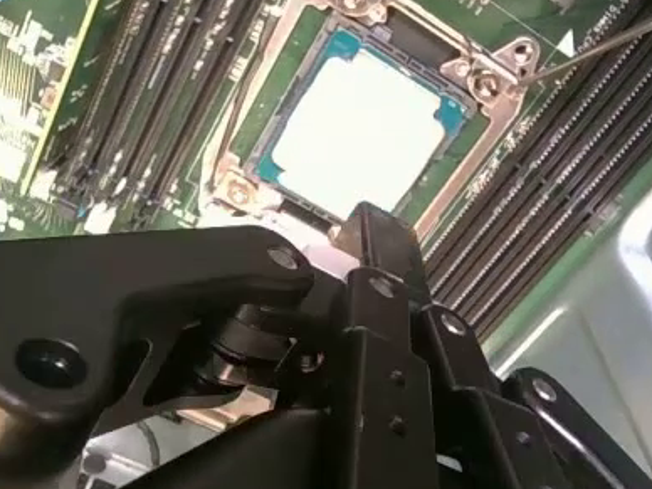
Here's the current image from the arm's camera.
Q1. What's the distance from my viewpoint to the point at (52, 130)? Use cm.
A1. It's about 18.3 cm away.

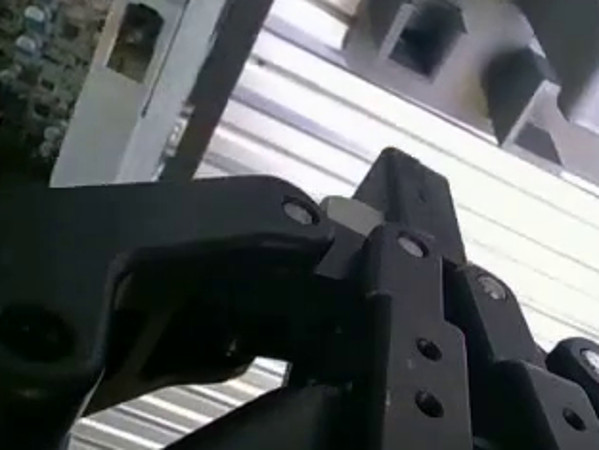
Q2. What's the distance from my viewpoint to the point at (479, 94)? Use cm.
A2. It's about 36.4 cm away.

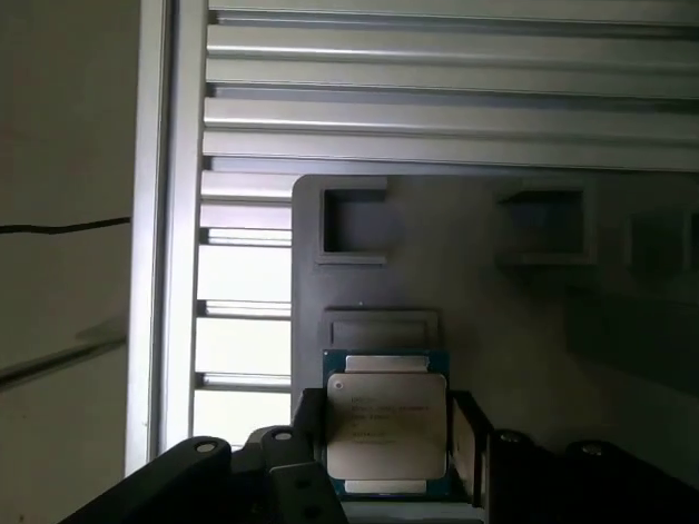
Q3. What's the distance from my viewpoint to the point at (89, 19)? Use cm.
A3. It's about 108.0 cm away.

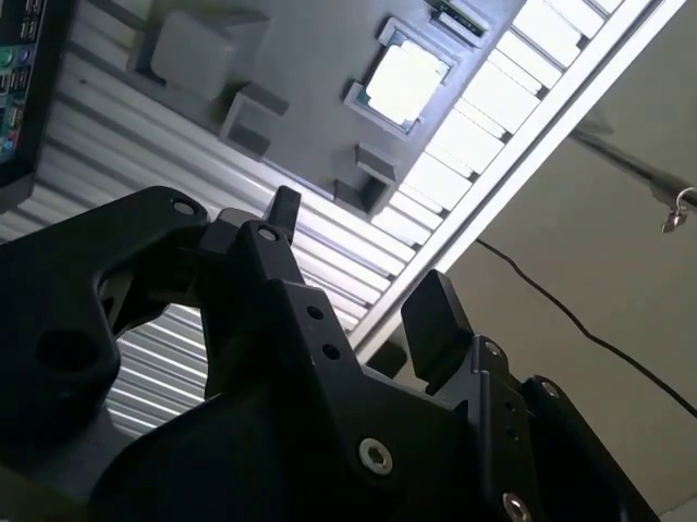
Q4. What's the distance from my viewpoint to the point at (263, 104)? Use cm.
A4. It's about 29.0 cm away.

